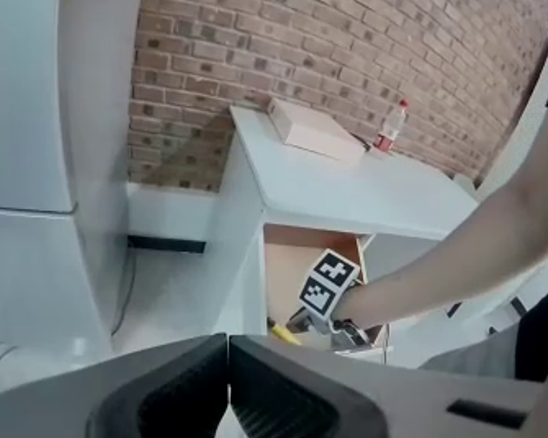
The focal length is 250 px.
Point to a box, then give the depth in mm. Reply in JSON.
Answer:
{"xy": [313, 128], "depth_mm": 703}

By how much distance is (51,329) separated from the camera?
0.505 m

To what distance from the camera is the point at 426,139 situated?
50.10 inches

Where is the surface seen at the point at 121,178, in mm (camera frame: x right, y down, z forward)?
(-538, -146, 774)

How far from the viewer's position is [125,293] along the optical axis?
93.7 centimetres

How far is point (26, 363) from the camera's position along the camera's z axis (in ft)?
1.794

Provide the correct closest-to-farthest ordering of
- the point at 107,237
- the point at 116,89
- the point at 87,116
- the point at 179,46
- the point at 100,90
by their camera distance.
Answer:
the point at 87,116, the point at 100,90, the point at 116,89, the point at 107,237, the point at 179,46

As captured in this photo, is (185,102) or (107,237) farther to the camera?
(185,102)

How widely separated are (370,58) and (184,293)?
130.3cm

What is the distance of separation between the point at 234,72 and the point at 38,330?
1082 mm

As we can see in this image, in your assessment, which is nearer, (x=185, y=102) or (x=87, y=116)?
(x=87, y=116)

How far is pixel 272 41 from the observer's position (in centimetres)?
77.3

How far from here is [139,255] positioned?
1.108 metres

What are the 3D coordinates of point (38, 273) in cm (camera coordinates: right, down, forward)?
(-47.8, 11.8, 36.6)

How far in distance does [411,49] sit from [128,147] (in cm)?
127.0

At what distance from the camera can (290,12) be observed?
28.37 inches

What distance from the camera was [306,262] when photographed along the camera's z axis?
70.6cm

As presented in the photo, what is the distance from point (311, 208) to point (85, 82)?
1.541 ft
